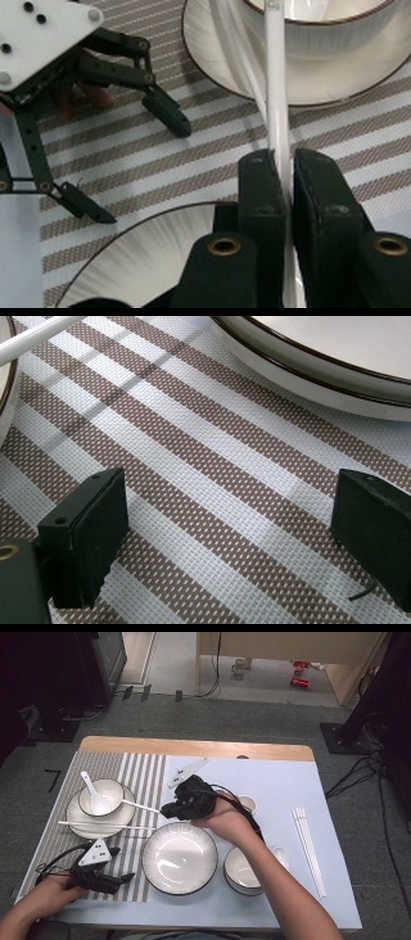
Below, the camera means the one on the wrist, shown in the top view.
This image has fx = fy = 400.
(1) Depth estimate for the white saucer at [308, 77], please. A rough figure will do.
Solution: Maybe 29 centimetres.
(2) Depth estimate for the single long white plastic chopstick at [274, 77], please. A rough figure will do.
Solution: Maybe 13 centimetres.
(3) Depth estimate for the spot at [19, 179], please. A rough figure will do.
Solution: Maybe 25 centimetres.
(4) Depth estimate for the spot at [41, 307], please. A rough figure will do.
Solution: Maybe 26 centimetres.
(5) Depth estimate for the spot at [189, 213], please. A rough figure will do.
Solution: Maybe 23 centimetres.
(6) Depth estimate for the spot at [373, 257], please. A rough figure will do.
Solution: Maybe 6 centimetres.
